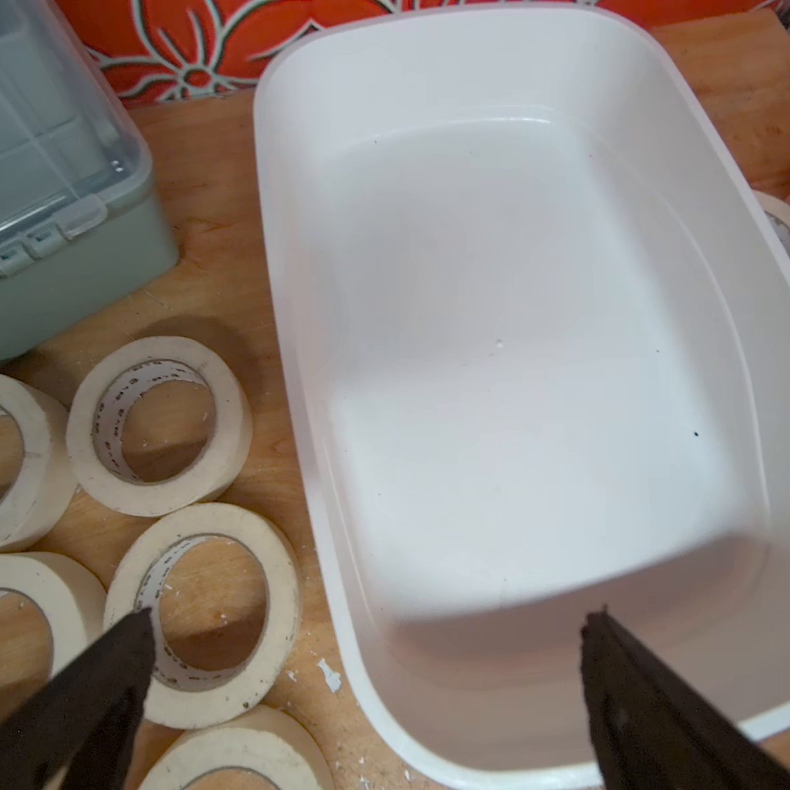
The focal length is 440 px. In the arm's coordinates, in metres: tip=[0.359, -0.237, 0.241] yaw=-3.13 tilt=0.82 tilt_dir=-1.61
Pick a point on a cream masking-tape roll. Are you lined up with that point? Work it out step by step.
Cream masking-tape roll: at (193, 698)
Spot straight below the gripper: (344, 589)
Gap right in the image: about -0.085 m
Gap up in the image: about -0.057 m
Image right, in the arm's axes = (cos(yaw), sin(yaw)) = (cos(-3.13), sin(-3.13)) = (-1.000, -0.012)
Image up, in the arm's axes = (-sin(yaw), cos(yaw)) = (0.012, -1.000)
Move = gap right * image right + gap up * image up = -0.085 * (-1.000, -0.012) + (-0.057) * (0.012, -1.000) = (0.084, 0.058) m
Goal = tip + move = (0.359, -0.237) + (0.084, 0.058) = (0.443, -0.179) m
Distance to move = sqrt(0.084^2 + 0.058^2) = 0.102 m
Lined up (within 0.02 m)? 0.102 >= 0.02, so no
